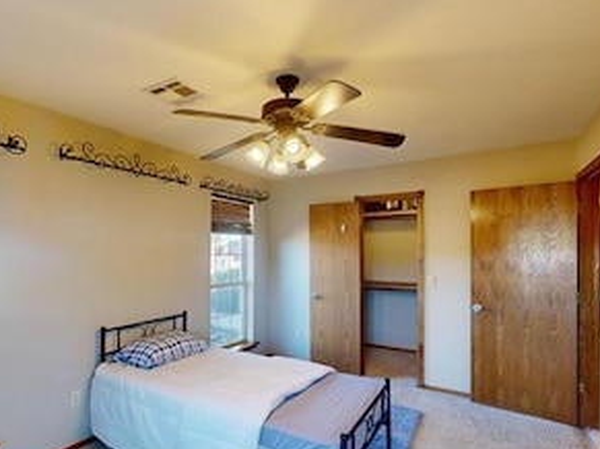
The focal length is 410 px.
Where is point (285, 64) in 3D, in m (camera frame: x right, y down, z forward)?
(-0.10, -0.78, 2.09)

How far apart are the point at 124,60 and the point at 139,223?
158 cm

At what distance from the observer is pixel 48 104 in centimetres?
252

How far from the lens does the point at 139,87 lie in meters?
2.31

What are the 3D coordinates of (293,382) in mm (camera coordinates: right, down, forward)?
(-64, 1036, 2588)

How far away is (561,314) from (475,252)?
2.64 feet

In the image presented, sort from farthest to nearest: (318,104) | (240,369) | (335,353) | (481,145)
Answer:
1. (335,353)
2. (481,145)
3. (240,369)
4. (318,104)

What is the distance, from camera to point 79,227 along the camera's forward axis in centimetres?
276

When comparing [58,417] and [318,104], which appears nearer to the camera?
[318,104]

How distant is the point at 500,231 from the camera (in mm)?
3758

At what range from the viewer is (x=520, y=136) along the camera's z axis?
3585 millimetres

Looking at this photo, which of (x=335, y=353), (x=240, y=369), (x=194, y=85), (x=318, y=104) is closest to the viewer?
(x=318, y=104)

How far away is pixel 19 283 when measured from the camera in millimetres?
2367

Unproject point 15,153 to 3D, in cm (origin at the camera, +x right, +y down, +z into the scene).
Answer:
(-179, -43, 239)

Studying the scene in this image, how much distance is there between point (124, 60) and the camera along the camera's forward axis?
1.99m

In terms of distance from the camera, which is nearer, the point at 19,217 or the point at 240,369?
the point at 19,217

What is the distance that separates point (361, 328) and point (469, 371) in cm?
107

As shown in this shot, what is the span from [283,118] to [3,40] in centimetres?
133

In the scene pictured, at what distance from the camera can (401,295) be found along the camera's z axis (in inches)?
222

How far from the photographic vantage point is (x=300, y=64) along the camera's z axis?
2093 mm

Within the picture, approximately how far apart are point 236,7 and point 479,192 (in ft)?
9.68

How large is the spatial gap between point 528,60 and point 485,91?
0.38m
